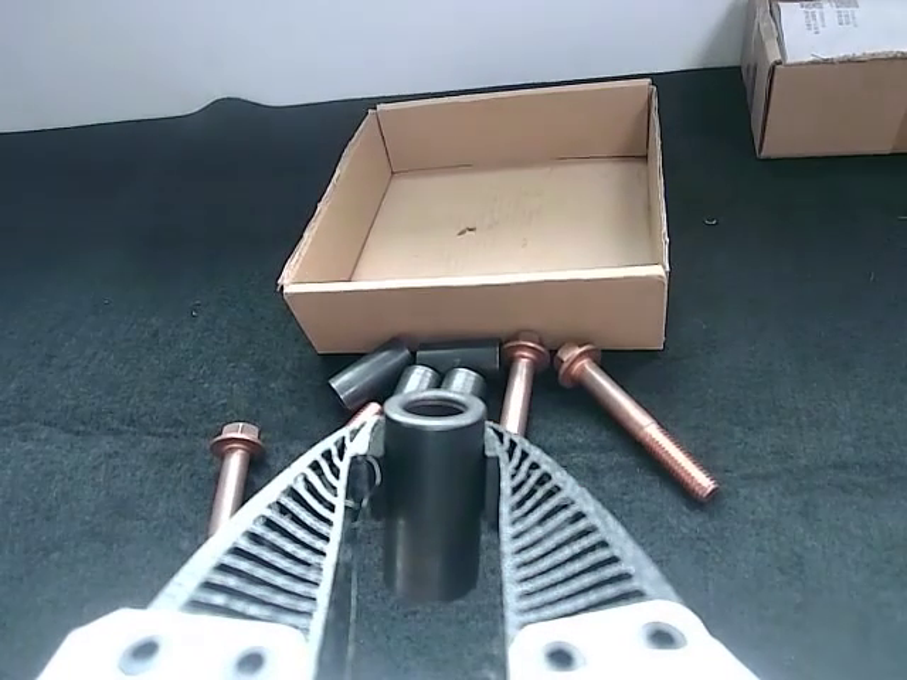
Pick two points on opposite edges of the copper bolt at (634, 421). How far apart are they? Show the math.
Physical size ≈ 7.7 cm
Endpoints: (561, 348), (710, 497)
Apparent size = √((710 − 561)² + (497 − 348)²) = 211 px
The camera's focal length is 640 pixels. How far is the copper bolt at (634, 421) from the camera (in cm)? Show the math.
Depth = focal length × physical size / apparent size = 640 × 7.7 / 211 = 23.4 cm
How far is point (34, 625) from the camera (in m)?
0.24
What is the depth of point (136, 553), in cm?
25.4
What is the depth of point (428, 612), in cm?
20.9
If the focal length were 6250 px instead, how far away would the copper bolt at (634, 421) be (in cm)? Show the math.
Depth = focal length × physical size / apparent size = 6250 × 7.7 / 211 = 228.1 cm
